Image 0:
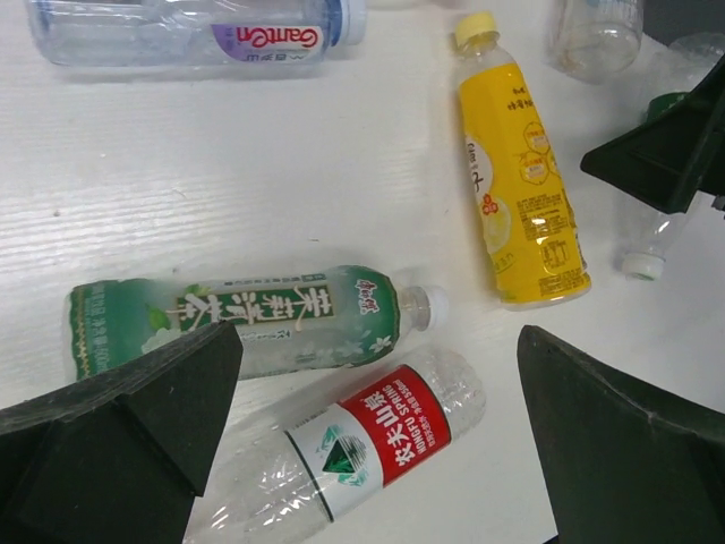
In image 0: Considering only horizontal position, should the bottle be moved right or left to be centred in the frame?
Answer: Left.
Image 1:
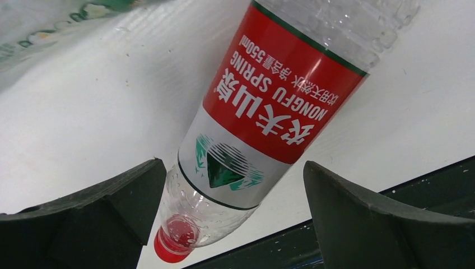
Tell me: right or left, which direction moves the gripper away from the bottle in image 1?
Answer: Left.
